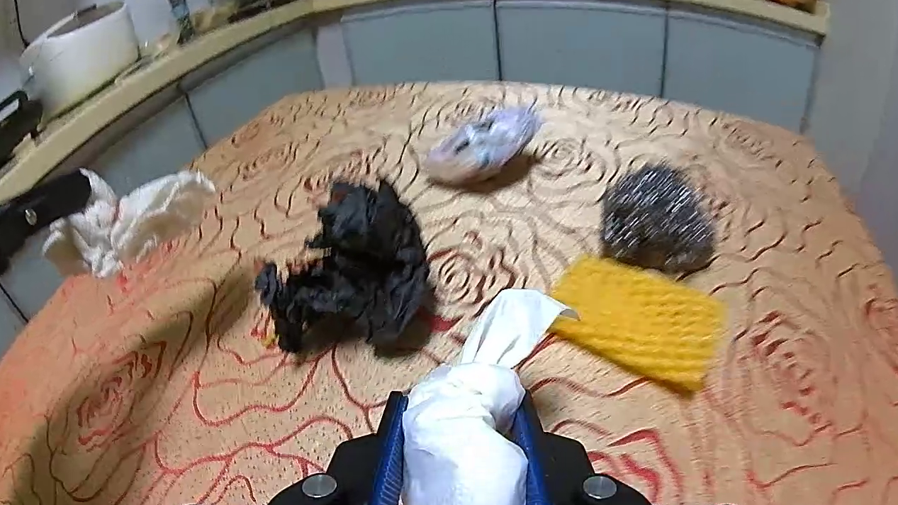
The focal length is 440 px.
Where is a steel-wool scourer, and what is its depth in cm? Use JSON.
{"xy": [659, 219], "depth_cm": 19.2}
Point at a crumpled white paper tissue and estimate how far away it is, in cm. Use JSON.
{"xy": [473, 472], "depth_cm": 9.2}
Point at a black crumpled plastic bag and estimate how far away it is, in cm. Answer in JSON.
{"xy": [357, 272], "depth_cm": 17.7}
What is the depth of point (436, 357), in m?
0.19
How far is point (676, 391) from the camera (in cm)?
16.5
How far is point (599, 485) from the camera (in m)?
0.07
